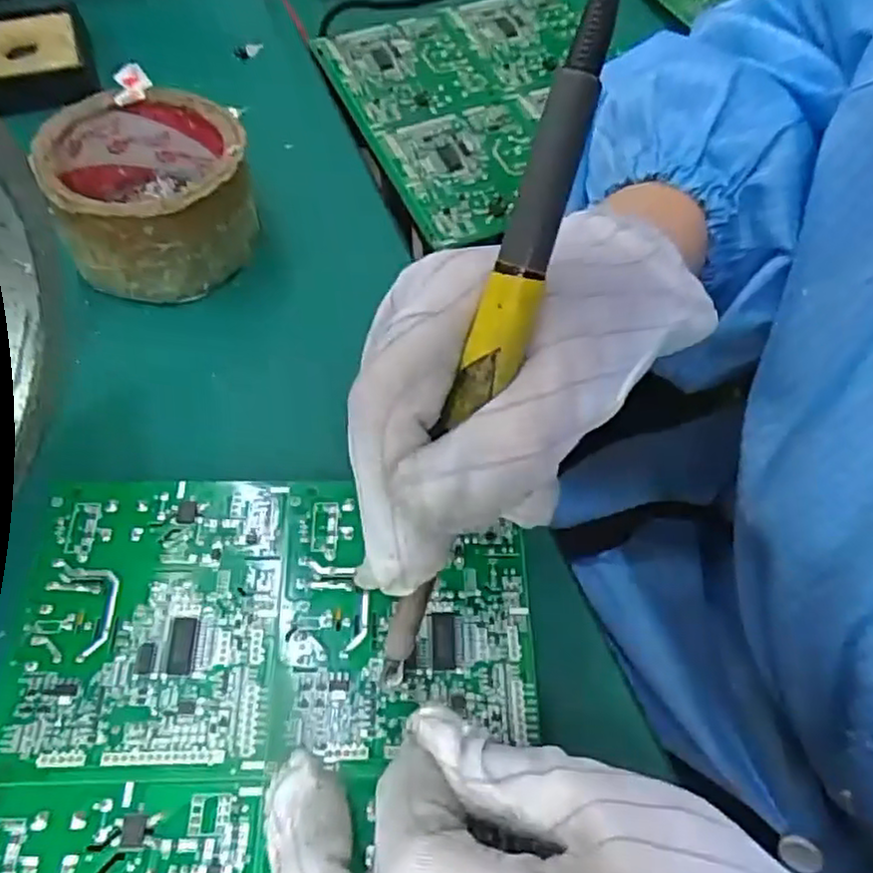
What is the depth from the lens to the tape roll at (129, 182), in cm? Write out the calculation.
Edges: (33, 174), (250, 176)
True size across the view: about 10.0 cm
Size in pixels = sqrt((250 - 33)^2 + (176 - 174)^2) = 217 px
Focal length: about 700 px
Distance = focal length * true size / size in pixels = 700 * 10.0 / 217 = 32.3 cm
